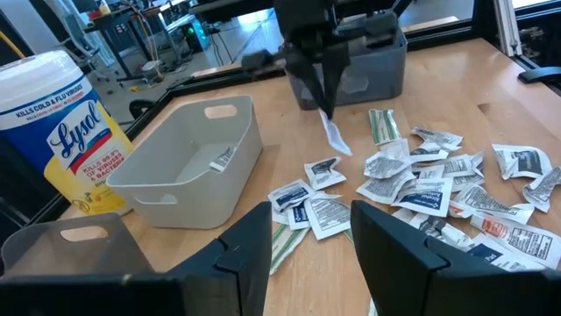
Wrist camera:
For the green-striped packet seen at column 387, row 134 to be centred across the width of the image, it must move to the left.
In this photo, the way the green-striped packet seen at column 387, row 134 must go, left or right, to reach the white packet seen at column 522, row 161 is right.
